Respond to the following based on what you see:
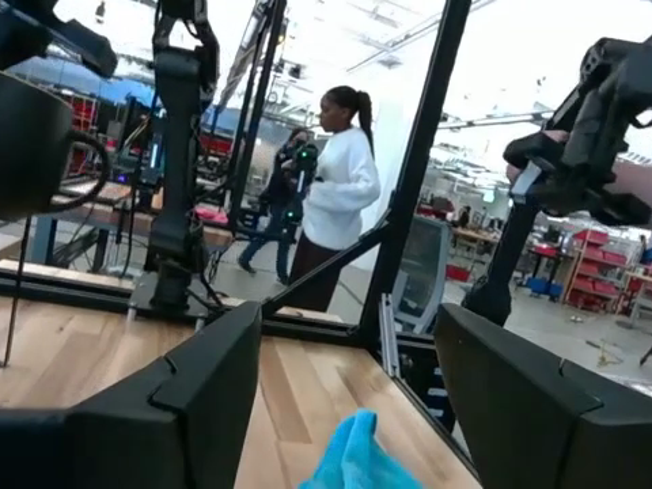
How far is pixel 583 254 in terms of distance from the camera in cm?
478.9

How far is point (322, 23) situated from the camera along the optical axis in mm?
4560

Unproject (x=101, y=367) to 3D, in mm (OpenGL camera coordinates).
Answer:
(-273, -149, -523)

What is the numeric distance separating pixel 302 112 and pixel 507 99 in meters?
2.23

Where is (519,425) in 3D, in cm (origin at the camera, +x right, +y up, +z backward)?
(3.1, -2.9, -7.1)

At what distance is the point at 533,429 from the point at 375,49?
5026mm

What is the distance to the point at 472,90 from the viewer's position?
483.5 cm

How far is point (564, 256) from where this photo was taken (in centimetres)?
487.7

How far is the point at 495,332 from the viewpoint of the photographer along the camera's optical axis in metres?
0.09

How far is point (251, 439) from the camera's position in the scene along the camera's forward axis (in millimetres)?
460

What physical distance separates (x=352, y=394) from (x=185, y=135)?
1.434ft

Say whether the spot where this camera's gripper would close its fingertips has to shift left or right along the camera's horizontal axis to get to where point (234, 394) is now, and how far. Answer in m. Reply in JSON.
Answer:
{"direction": "left", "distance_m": 0.024}

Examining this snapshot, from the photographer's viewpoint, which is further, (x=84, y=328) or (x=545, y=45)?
(x=545, y=45)

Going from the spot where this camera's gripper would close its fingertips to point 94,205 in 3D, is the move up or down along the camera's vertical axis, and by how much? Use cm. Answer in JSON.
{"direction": "up", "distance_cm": 16.6}

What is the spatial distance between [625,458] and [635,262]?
569.5 cm

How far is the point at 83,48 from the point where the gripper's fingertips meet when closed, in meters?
0.40

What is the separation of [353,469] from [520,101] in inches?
203.19

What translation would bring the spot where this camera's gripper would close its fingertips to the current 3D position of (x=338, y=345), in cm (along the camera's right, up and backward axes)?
(1.5, -16.5, -69.6)

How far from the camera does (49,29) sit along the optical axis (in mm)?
377

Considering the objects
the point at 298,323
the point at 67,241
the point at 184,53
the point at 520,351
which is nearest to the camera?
the point at 520,351

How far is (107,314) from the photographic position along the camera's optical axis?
67.7cm

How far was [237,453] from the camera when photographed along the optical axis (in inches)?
3.28

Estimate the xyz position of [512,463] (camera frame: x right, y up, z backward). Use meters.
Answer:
(0.031, -0.037, -0.073)

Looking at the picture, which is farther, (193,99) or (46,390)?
(193,99)

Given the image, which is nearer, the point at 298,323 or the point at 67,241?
the point at 298,323

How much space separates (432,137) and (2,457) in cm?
76.9

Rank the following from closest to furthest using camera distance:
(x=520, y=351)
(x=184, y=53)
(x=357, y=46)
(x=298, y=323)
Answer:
1. (x=520, y=351)
2. (x=184, y=53)
3. (x=298, y=323)
4. (x=357, y=46)
